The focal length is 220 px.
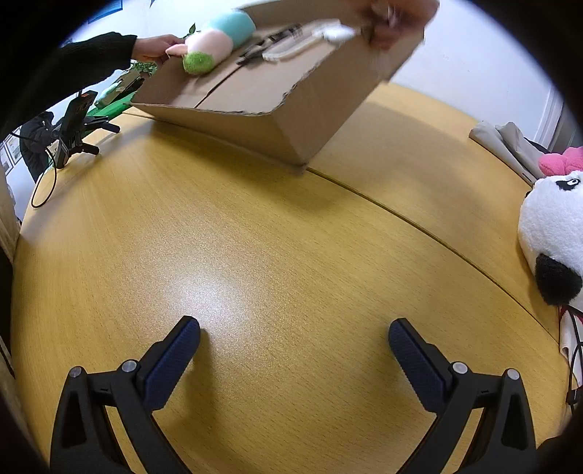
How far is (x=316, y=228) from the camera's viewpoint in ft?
0.489

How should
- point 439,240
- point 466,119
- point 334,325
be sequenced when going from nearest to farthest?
point 334,325 < point 439,240 < point 466,119

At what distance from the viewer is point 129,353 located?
0.307 ft

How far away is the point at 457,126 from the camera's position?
1.087ft

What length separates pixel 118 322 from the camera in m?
0.104

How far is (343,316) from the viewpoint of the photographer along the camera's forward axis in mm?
113

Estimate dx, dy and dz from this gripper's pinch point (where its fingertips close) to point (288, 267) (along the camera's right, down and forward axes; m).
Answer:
(-0.004, -0.025, 0.001)

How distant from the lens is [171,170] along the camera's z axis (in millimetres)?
196

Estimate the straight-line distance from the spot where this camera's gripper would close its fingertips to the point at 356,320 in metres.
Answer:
0.036

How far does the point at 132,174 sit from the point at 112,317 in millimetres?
173

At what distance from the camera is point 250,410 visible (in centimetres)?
8.4

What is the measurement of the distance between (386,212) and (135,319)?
18.8 centimetres

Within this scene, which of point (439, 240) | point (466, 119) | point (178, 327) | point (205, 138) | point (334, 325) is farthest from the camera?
point (466, 119)

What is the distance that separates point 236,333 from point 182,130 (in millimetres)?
291

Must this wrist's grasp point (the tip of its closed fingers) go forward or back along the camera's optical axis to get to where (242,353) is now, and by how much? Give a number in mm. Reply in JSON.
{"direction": "back", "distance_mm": 28}

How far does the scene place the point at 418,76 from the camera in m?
0.528

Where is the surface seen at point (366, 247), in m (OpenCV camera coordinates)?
(0.046, -0.001, 0.139)

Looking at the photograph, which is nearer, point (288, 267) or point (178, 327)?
point (178, 327)

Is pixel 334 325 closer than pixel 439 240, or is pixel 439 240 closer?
pixel 334 325

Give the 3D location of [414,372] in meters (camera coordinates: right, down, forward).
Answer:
(0.049, 0.050, 0.072)

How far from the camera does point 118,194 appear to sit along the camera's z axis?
0.179m

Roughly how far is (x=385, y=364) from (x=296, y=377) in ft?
0.149

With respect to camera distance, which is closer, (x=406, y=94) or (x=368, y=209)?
(x=368, y=209)

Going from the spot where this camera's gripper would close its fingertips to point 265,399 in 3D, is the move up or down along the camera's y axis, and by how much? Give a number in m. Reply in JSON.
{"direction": "down", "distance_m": 0.034}

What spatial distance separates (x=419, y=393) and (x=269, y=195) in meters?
0.157

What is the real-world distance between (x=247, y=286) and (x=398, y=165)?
187 mm

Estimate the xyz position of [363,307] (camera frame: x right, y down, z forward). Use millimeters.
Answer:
(38, 32, 116)
